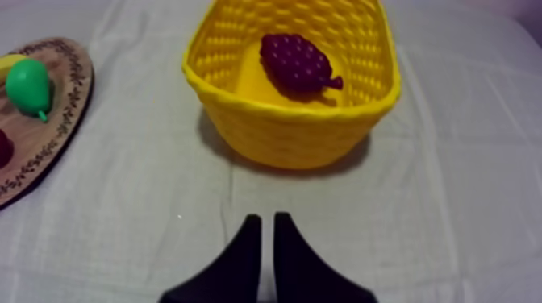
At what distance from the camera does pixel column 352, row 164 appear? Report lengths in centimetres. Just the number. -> 31.8
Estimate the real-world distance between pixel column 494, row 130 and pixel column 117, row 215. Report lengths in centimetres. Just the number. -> 47.7
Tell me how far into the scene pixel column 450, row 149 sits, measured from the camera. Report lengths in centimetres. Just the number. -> 34.0
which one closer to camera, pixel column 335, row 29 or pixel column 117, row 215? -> pixel column 117, row 215
